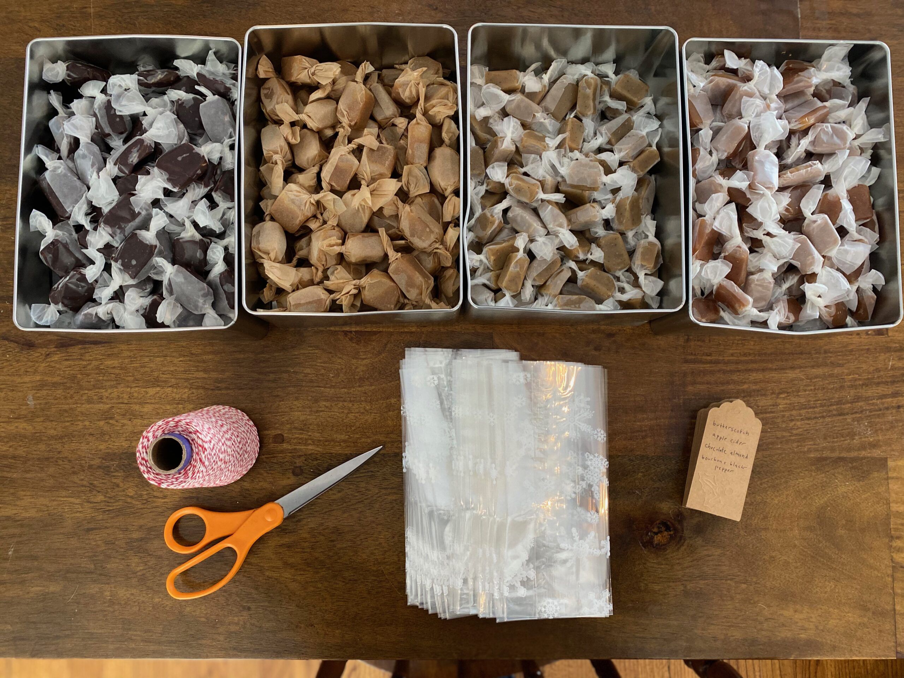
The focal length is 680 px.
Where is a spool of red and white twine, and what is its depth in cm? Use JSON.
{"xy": [199, 448], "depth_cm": 49.0}
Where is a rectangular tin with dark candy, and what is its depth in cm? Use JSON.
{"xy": [42, 136], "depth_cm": 56.7}
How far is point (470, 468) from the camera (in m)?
0.556
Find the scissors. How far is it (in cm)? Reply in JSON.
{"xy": [247, 524], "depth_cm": 56.2}
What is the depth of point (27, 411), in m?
0.594
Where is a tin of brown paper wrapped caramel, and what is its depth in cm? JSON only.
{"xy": [356, 187], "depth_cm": 56.7}
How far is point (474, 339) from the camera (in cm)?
59.6
